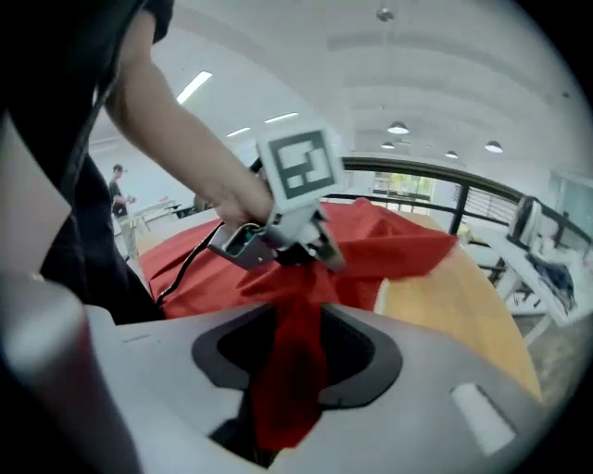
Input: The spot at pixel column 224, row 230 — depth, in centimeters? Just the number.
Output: 14.9
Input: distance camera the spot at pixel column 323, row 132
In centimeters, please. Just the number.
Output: 10.4
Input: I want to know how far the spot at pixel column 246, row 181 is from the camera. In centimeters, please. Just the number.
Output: 11.9
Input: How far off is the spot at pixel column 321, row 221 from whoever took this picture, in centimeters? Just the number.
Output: 15.0
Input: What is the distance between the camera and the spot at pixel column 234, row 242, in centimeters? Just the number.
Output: 14.1
